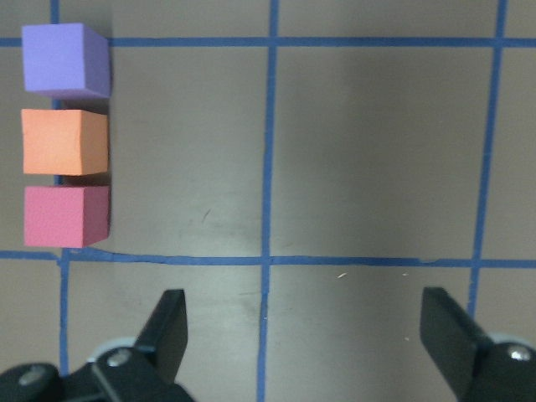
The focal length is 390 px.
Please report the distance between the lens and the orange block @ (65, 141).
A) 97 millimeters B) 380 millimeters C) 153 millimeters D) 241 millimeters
B
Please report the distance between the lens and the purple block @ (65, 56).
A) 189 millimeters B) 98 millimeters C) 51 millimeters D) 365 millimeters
D
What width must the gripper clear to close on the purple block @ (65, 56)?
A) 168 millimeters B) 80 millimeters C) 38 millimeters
B
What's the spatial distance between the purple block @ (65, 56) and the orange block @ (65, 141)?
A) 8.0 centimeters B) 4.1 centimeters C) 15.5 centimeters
A
